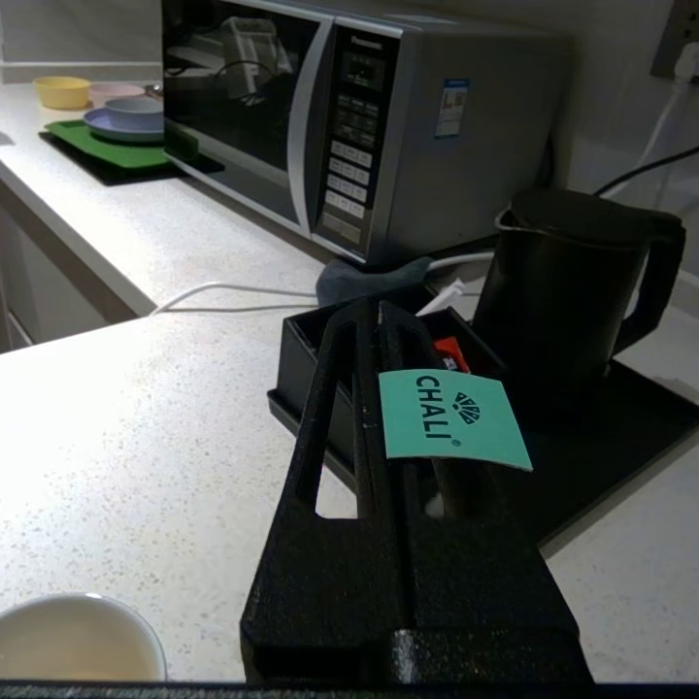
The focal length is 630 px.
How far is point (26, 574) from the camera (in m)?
0.39
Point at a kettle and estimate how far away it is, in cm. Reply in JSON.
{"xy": [576, 244], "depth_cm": 47.8}
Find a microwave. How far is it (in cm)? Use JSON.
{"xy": [360, 113], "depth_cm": 66.3}
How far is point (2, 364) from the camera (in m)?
0.56
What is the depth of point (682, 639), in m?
0.41
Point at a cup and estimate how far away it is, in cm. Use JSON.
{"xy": [71, 637], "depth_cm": 26.9}
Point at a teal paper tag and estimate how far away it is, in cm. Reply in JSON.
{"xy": [447, 409], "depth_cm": 9.5}
